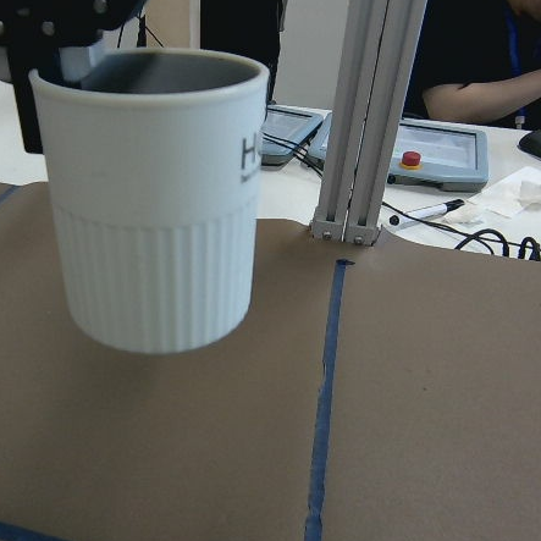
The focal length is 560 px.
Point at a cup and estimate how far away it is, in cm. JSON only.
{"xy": [153, 147], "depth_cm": 18.5}
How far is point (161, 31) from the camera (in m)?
1.15
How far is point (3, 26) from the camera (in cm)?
18.9
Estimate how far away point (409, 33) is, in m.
0.47
